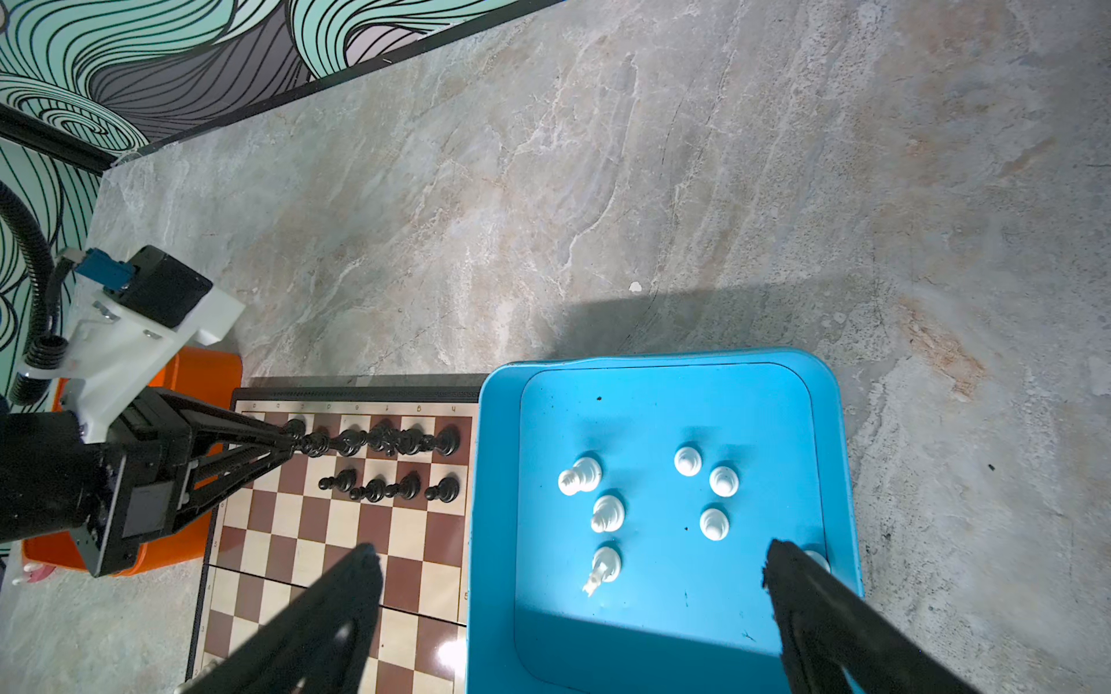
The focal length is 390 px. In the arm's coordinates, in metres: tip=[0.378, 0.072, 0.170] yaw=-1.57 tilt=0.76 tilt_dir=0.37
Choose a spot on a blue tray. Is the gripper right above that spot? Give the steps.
Blue tray: pixel (499, 481)
Where the gripper would land: (652, 488)
Gap right in the image ≈ -0.091 m
Gap up in the image ≈ 0.004 m
Image right, in the arm's axes = (cos(yaw), sin(yaw)) = (cos(-1.57), sin(-1.57)) = (0.001, -1.000)
Image up, in the arm's axes = (-sin(yaw), cos(yaw)) = (1.000, 0.001)
Move = gap right × image right + gap up × image up = -0.091 × (0.001, -1.000) + 0.004 × (1.000, 0.001) = (0.004, 0.091) m
Goal = tip + move = (0.378, 0.072) + (0.004, 0.091) = (0.382, 0.163) m
Distance to move = √(0.004² + 0.091²) = 0.091 m
Lined up (within 0.02 m)? 0.091 ≥ 0.02, so no
